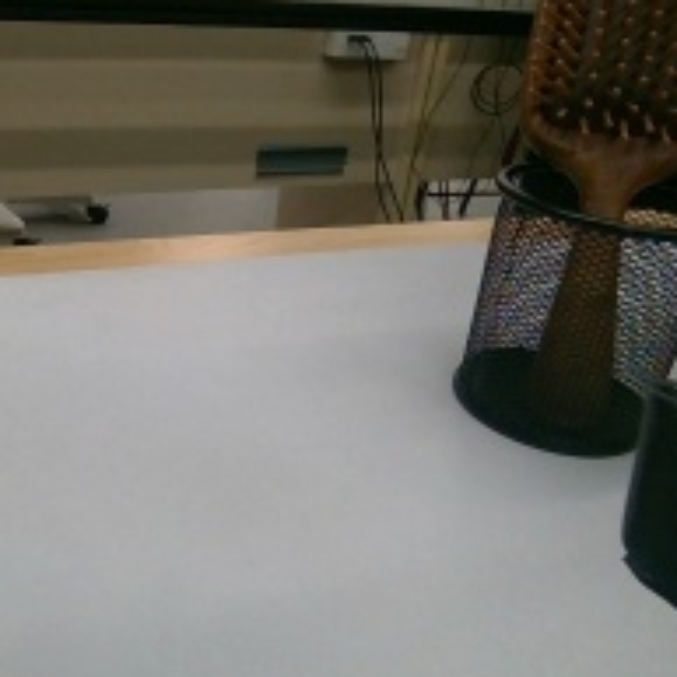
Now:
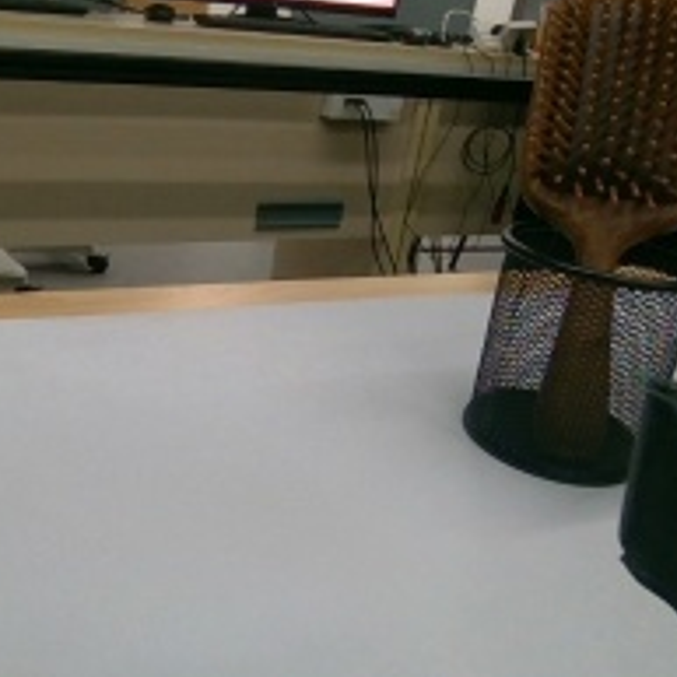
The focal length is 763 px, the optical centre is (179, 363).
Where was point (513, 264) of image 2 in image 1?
[510, 212]
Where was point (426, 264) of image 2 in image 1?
[433, 211]
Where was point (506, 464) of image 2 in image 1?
[499, 433]
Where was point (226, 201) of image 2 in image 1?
[226, 147]
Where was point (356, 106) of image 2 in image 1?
[359, 44]
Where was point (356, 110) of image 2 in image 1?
[359, 48]
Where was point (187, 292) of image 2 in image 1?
[167, 245]
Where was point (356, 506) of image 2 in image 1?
[329, 484]
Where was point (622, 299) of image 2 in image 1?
[631, 250]
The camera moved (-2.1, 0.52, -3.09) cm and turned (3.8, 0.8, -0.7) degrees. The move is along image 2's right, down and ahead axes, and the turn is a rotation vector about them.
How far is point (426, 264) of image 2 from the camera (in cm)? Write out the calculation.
In image 1: (433, 211)
Lens distortion: small
Corrected for the turn = (433, 211) rotated by (-3.8, -0.8, 0.7) degrees = (420, 267)
Shift in x = 420 - 426 = -6 px, too small to triangulate
Depth by eye ≈ 183.6 cm
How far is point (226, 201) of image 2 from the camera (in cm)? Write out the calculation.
In image 1: (226, 147)
Lens distortion: small
Corrected for the turn = (226, 147) rotated by (-3.8, -0.8, 0.7) degrees = (217, 201)
Shift in x = 217 - 226 = -9 px, too small to triangulate
Depth by eye ≈ 160.2 cm
